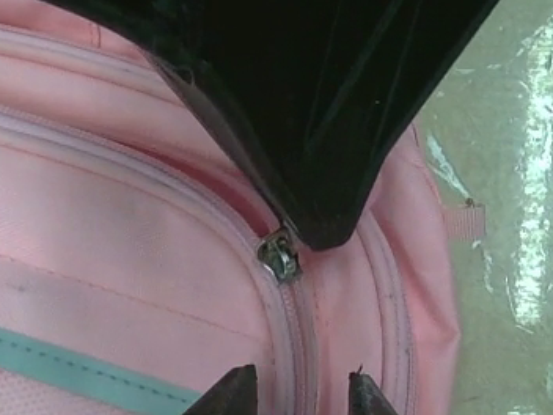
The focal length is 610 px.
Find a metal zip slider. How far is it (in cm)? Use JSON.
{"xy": [278, 255], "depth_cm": 16.5}
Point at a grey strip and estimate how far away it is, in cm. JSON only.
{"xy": [76, 373], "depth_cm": 16.7}
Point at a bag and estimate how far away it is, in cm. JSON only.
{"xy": [51, 260], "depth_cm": 17.1}
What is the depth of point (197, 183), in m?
0.175
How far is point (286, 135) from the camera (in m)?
0.117
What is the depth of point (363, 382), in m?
0.141
